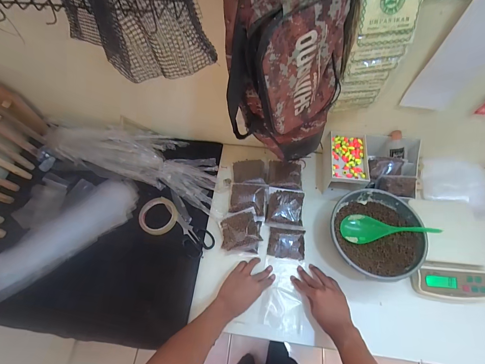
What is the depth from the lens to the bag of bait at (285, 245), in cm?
66.4
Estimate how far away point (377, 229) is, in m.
0.58
